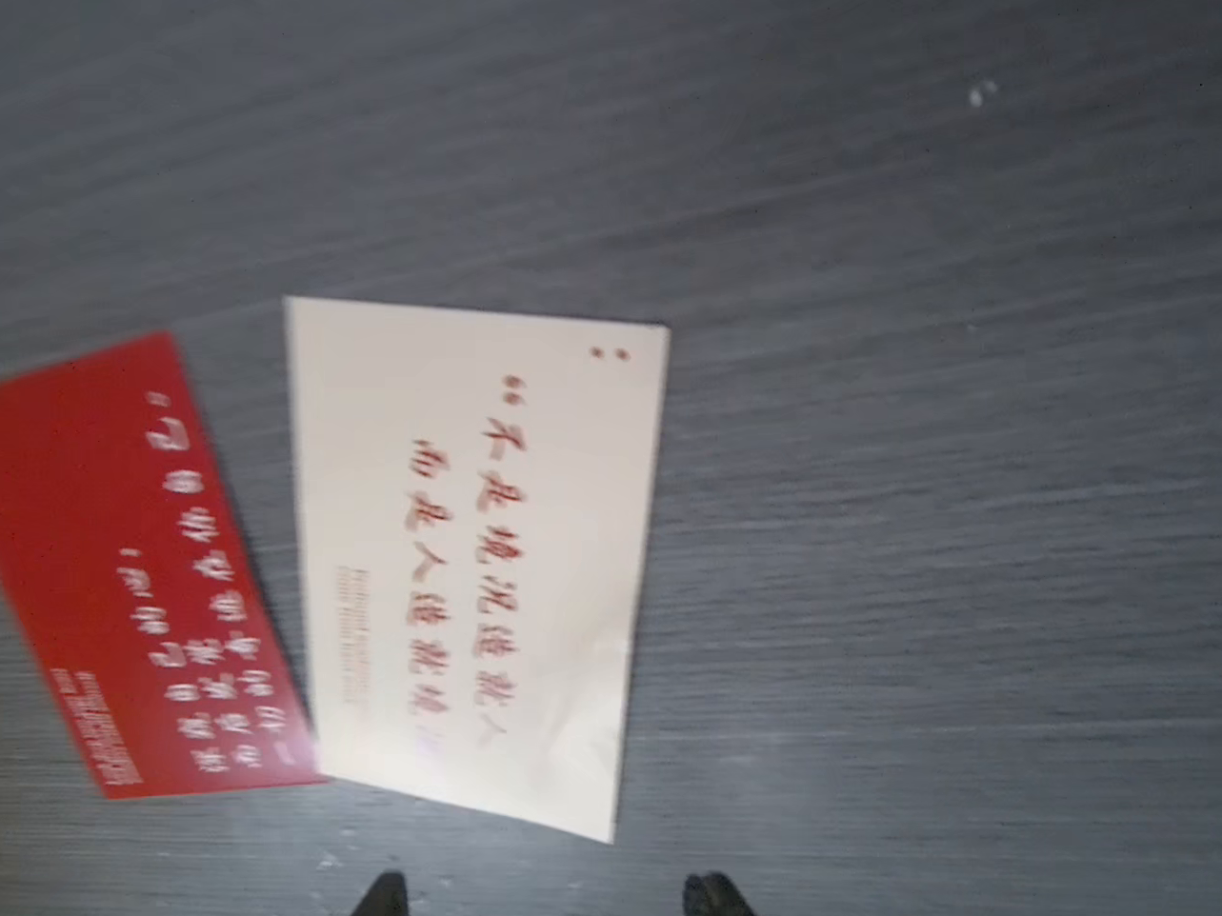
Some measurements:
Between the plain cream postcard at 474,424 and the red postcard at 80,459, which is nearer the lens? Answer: It's the plain cream postcard.
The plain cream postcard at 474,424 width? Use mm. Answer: It measures about 100 millimetres.
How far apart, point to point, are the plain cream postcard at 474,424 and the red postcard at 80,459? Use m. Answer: About 0.130 metres, straight-line.
